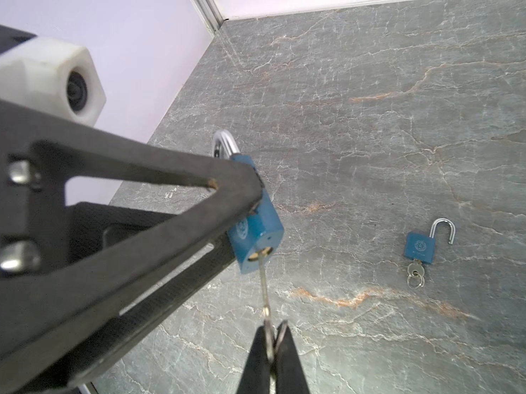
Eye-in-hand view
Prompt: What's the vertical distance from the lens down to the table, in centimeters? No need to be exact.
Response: 28 centimeters.

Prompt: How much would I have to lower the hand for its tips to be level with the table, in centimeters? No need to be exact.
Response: 19 centimeters.

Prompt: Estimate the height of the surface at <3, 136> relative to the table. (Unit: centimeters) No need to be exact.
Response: 27 centimeters.

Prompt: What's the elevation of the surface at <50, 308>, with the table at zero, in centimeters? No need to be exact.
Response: 25 centimeters.

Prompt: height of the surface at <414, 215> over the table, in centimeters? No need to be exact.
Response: 0 centimeters.

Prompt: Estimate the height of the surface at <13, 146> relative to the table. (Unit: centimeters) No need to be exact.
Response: 26 centimeters.

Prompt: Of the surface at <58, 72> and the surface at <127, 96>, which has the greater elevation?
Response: The surface at <58, 72>.

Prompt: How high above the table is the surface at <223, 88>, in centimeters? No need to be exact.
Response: 0 centimeters.

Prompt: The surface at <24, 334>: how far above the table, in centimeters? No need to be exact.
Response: 26 centimeters.

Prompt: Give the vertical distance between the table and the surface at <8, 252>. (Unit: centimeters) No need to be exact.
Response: 26 centimeters.

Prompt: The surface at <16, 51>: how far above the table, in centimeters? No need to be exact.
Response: 26 centimeters.

